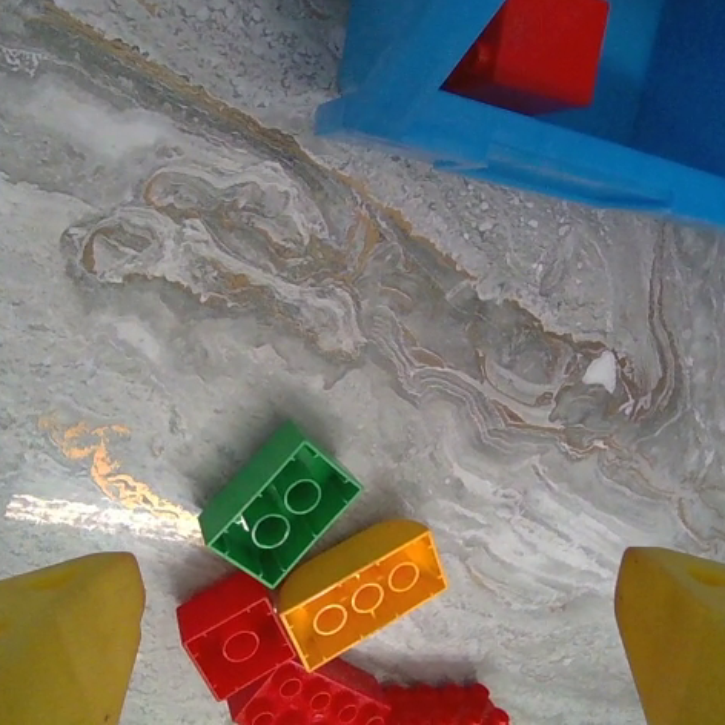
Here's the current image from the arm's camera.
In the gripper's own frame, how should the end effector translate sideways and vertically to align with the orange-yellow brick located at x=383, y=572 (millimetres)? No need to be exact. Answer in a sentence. It's 3 mm to the right and 104 mm down in the gripper's frame.
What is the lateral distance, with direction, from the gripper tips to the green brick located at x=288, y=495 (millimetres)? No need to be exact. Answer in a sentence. To be in line with the green brick located at x=288, y=495, the fingertips should slide 31 mm to the left.
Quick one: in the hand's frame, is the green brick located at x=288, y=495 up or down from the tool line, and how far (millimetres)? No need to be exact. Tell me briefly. Go 64 mm down.
